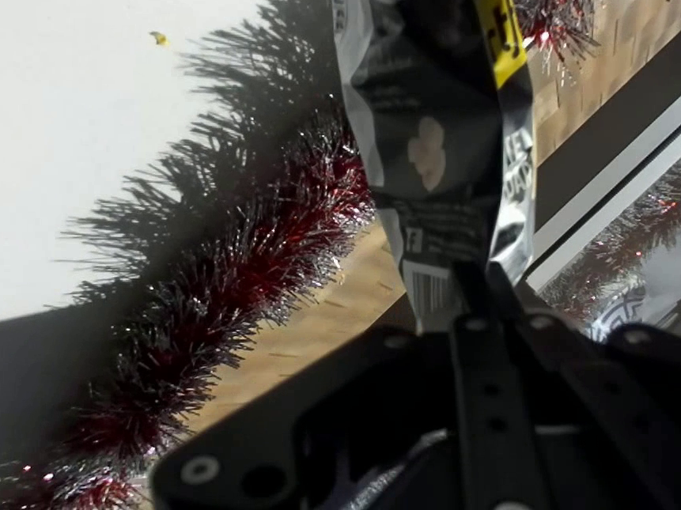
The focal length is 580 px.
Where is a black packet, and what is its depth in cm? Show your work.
Pixel: (430, 130)
Edges: (357, 139), (531, 114)
Size in pixels = sqrt((531 - 357)^2 + (139 - 114)^2) = 176 px
True size ≈ 4.7 cm
Depth = focal length * true size / size in pixels = 580 * 4.7 / 176 = 15.5 cm
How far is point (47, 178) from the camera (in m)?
0.286
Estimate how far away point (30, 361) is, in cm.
35.7
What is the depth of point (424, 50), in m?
0.139
